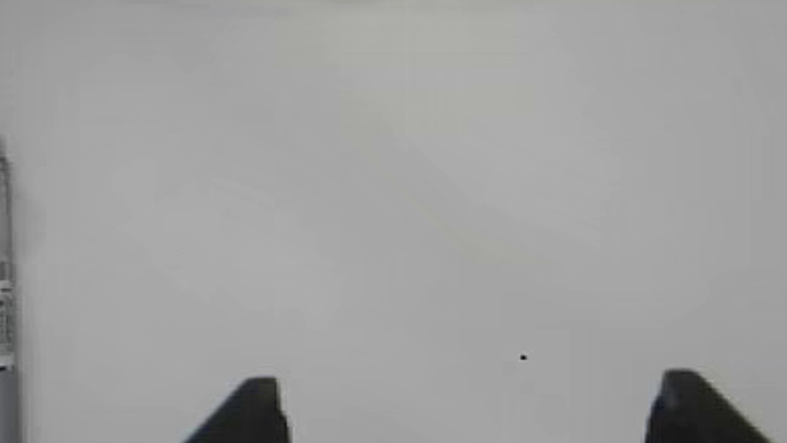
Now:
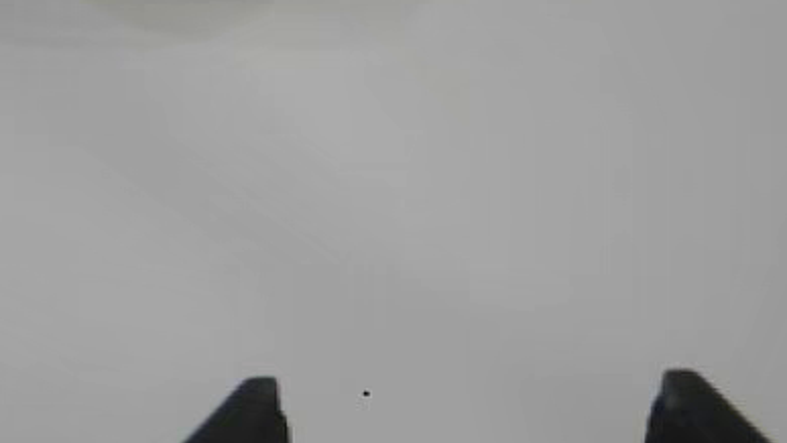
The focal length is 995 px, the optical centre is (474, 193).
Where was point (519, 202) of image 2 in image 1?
[677, 171]
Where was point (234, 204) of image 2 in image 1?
[391, 170]
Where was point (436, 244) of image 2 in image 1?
[590, 214]
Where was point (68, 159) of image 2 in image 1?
[235, 125]
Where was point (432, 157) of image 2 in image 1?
[587, 125]
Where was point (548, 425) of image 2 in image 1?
hidden
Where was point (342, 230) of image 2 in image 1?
[496, 198]
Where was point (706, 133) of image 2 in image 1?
out of view
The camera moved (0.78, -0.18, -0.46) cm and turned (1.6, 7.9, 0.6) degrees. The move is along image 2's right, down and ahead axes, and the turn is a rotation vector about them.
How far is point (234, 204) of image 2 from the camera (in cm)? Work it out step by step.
In image 1: (391, 170)
Lens distortion: small
Corrected for the turn = (391, 170) rotated by (-1.6, -7.9, -0.6) degrees = (250, 199)
Parallax in x = 250 - 234 = 16 px
Pixels from centre = 250 - 474 = -224 px
Depth = (focal length * move right - pixels from centre * move ahead) / parallax = (995 * 0.78 - (-224) * (-0.46)) / 16 = (776.1 - 103.04) / 16 = 673.06 / 16 = 42.1 cm
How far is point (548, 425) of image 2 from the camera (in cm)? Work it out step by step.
In image 1: hidden, so can't triangulate
Estimated depth ~ 42.0 cm
